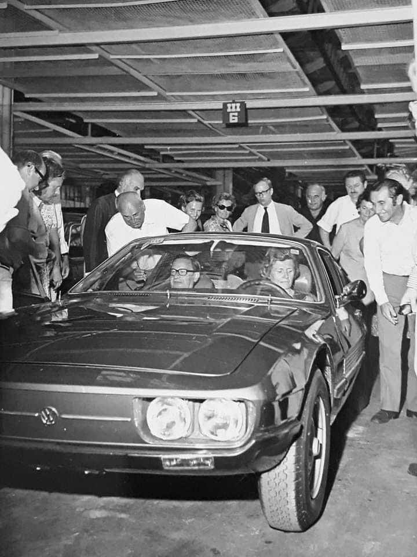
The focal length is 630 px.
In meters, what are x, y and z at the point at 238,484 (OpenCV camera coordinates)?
(0.17, 1.16, 3.58)

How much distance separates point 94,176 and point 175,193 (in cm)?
381

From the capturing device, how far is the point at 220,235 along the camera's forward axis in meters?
4.32

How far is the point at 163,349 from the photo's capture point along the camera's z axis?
277 centimetres

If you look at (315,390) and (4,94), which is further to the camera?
(4,94)

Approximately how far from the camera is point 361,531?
3031 millimetres

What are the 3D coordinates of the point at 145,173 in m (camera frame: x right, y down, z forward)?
(-1.49, -2.45, 14.84)

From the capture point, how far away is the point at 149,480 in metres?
3.58

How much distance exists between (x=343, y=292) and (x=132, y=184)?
240 centimetres

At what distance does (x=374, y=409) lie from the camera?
534 cm

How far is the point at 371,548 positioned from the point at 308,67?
5.68 metres

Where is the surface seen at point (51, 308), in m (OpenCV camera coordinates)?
(-0.91, 0.17, 3.66)

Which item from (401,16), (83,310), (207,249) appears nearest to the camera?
(83,310)

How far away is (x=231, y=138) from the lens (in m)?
10.4

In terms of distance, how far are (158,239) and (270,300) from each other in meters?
1.11

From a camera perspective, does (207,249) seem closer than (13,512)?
No

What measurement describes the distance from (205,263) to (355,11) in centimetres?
268

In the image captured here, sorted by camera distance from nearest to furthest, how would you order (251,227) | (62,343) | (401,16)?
(62,343)
(401,16)
(251,227)

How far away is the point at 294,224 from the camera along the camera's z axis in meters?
7.51

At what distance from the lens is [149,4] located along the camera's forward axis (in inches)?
206

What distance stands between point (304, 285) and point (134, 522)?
1.81 metres

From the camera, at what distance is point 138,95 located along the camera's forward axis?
26.0ft

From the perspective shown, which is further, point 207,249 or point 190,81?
point 190,81
